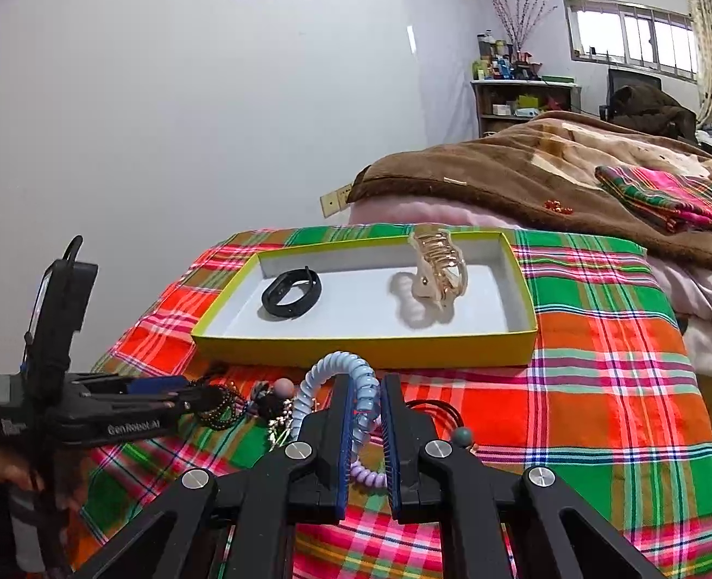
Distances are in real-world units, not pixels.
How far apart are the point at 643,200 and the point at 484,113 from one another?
6.451 ft

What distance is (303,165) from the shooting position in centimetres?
119.8

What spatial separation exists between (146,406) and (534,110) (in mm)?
2455

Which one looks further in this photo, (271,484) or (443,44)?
(443,44)

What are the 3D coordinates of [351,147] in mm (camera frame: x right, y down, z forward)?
(-21, -606, 1340)

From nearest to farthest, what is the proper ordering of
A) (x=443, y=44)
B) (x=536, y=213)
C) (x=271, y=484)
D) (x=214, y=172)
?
(x=271, y=484)
(x=536, y=213)
(x=214, y=172)
(x=443, y=44)

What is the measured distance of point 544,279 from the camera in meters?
0.283

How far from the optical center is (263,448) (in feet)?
0.656

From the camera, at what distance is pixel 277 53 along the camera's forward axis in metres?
0.958

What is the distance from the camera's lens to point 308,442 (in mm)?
84

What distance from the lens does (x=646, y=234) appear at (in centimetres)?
35.3

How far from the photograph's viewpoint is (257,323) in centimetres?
31.8

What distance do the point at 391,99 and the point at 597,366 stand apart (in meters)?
1.575

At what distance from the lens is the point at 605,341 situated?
0.674 feet

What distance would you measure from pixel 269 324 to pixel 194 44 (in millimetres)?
1006

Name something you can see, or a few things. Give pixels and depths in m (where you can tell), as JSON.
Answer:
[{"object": "black band", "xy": [291, 292]}, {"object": "yellow-sided box", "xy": [366, 347], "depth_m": 0.226}, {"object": "pale blue coil hair tie", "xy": [361, 398]}]

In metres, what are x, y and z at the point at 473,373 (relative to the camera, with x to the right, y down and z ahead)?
(0.083, 0.058, 0.220)

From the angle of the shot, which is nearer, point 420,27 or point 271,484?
point 271,484
